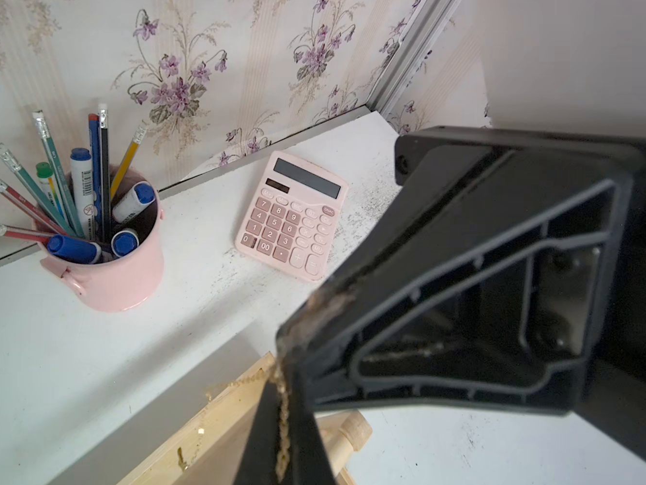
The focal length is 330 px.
Q: Measured side to side, is the pink calculator larger than 7 cm?
A: yes
Q: Pick the farther one: the pink pen cup or the pink calculator. Answer in a sentence.
A: Of the pink pen cup and the pink calculator, the more distant from the viewpoint is the pink calculator.
